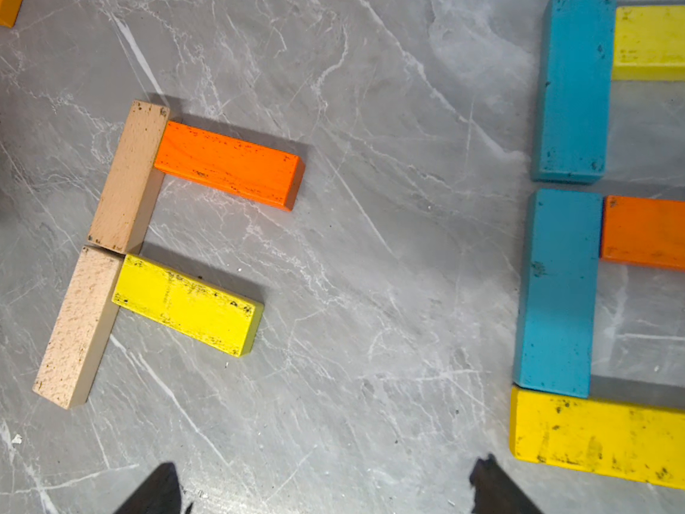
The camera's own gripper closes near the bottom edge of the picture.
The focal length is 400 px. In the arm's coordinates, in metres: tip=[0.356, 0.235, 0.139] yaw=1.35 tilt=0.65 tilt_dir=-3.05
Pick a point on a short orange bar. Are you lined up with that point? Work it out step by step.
Short orange bar: at (254, 171)
Where the gripper would land if lowered straight down: (383, 394)
Offset right in the image ≈ -0.071 m
Offset up in the image ≈ 0.116 m
Image right, in the arm's axes = (cos(yaw), sin(yaw)) = (cos(1.35), sin(1.35)) = (0.219, 0.976)
Image up, in the arm's axes = (-sin(yaw), cos(yaw)) = (-0.976, 0.219)
Move = offset right × image right + offset up × image up = -0.071 × (0.219, 0.976) + 0.116 × (-0.976, 0.219) = (-0.129, -0.044) m
Goal = tip + move = (0.356, 0.235) + (-0.129, -0.044) = (0.227, 0.191) m
Length of the move = √((-0.129)² + (-0.044)²) = 0.136 m
Lined up (within 0.02 m)? 0.136 ≥ 0.02, so no
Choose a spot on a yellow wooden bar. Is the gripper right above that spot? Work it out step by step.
Yellow wooden bar: at (652, 445)
Where the gripper would land if lowered straight down: (383, 394)
Offset right in the image ≈ 0.119 m
Offset up in the image ≈ -0.012 m
Image right, in the arm's axes = (cos(yaw), sin(yaw)) = (cos(1.35), sin(1.35)) = (0.219, 0.976)
Image up, in the arm's axes = (-sin(yaw), cos(yaw)) = (-0.976, 0.219)
Move = offset right × image right + offset up × image up = 0.119 × (0.219, 0.976) + (-0.012) × (-0.976, 0.219) = (0.038, 0.114) m
Goal = tip + move = (0.356, 0.235) + (0.038, 0.114) = (0.394, 0.349) m
Length of the move = √(0.038² + 0.114²) = 0.120 m
Lined up (within 0.02 m)? 0.120 ≥ 0.02, so no
